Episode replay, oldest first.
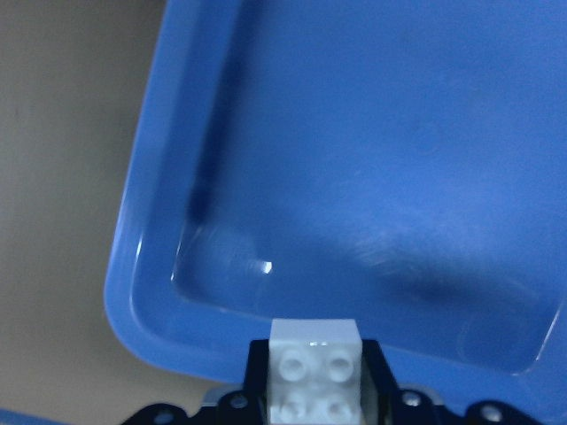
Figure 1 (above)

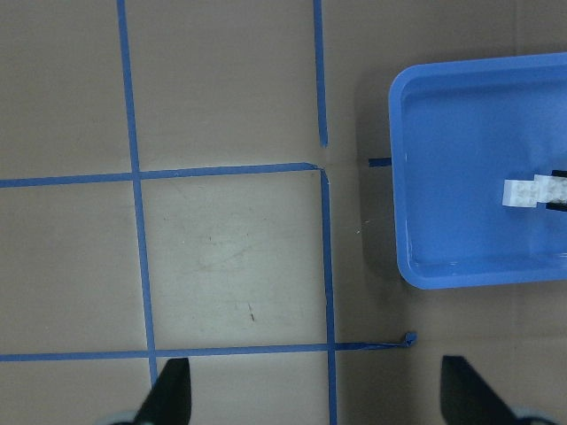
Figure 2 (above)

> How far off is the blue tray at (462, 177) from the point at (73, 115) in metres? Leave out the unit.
0.496
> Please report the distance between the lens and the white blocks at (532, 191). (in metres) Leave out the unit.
0.495
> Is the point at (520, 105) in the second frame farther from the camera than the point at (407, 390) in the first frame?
Yes
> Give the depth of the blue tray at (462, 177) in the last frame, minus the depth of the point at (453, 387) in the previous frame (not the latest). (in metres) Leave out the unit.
0.277
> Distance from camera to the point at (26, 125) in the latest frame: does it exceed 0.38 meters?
Yes
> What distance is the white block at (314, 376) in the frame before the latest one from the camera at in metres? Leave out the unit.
0.130
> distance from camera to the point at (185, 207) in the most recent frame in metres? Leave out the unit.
0.529
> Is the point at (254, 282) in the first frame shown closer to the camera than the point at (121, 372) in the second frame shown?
Yes
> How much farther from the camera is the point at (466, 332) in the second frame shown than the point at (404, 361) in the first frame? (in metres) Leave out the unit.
0.293
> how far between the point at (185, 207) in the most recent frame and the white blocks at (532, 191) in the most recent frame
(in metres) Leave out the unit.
0.429
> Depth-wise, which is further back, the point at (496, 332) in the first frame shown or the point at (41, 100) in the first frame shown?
point at (496, 332) in the first frame shown
